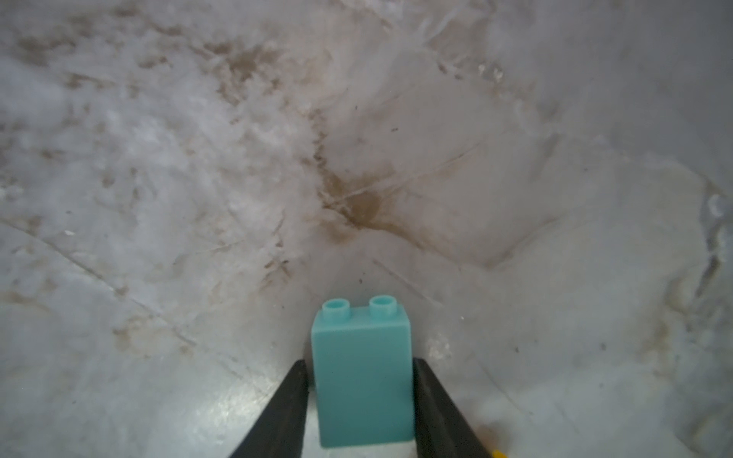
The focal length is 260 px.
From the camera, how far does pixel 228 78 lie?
88 millimetres

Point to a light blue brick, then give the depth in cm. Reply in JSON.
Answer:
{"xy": [363, 377], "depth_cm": 8.2}

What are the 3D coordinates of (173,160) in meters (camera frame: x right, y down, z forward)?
(-0.065, -0.022, 0.090)

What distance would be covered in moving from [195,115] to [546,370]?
0.157 meters

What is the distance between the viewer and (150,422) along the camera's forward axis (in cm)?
9.8

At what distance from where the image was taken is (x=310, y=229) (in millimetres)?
93

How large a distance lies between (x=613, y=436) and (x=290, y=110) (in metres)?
0.172

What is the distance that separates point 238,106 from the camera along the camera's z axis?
0.290ft

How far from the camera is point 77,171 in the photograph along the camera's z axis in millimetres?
89

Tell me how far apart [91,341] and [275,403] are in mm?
79

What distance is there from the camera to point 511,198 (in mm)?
94

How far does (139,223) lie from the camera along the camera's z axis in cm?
9.1

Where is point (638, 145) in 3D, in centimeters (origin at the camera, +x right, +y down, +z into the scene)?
(10.1, -2.8, 9.3)

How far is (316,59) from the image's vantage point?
0.288ft
